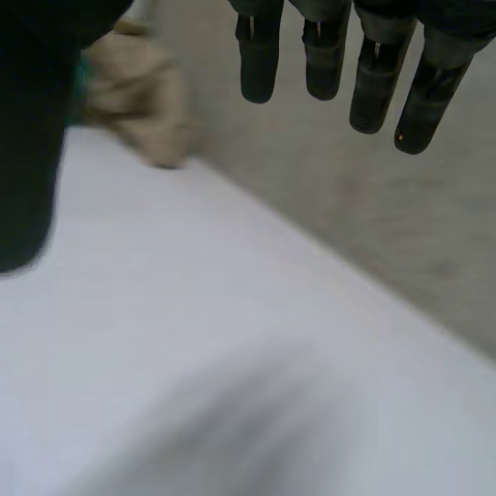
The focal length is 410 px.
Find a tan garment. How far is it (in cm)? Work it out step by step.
Position in the image: (137, 97)
Endpoints: (134, 20), (134, 149)
Apparent size = 149 - 20 = 129 px
Physical size ~ 22.7 cm
Distance from the camera = focal length * physical size / apparent size = 410 * 22.7 / 129 = 72.1 cm
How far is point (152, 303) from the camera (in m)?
0.34
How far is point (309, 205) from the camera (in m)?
0.69
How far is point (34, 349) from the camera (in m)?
0.26
